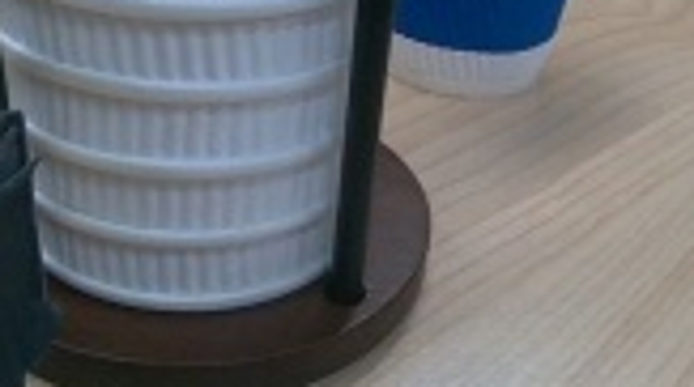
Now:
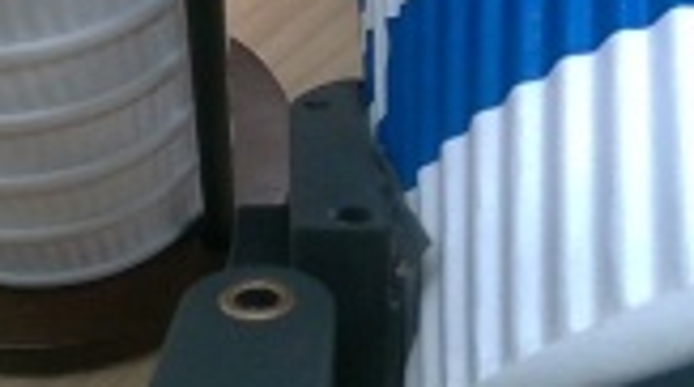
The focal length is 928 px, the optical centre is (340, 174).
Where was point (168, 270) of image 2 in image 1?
[287, 315]
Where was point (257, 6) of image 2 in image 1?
[398, 127]
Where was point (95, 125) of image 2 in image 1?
[248, 115]
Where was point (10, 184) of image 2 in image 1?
[152, 168]
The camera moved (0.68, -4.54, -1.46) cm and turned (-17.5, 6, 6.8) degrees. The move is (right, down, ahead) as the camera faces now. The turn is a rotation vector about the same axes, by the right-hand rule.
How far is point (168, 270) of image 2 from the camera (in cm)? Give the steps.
Match in image 1: (287, 315)
Lens distortion: small
Corrected for the turn = (287, 315) rotated by (17.5, -6, -6.8) degrees = (188, 41)
Disparity in y = 41 - 270 = -229 px
Pixels from centre = 41 - 174 = -133 px
Depth = (focal length × move down - pixels from centre × move ahead) / disparity = (928 × (-4.54) - (-133) × (-1.46)) / (-229) = (-4213.12 - 194.18) / (-229) = -4407.3 / (-229) = 19.2 cm
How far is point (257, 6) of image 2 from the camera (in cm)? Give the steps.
Match in image 1: (398, 127)
Lens distortion: small
Corrected for the turn = (398, 127) rotated by (17.5, -6, -6.8) degrees = (277, -172)
Disparity in y = -172 - 6 = -178 px
Pixels from centre = -172 - 174 = -346 px
Depth = (focal length × move down - pixels from centre × move ahead) / disparity = (928 × (-4.54) - (-346) × (-1.46)) / (-178) = (-4213.12 - 505.16) / (-178) = -4718.28 / (-178) = 26.5 cm
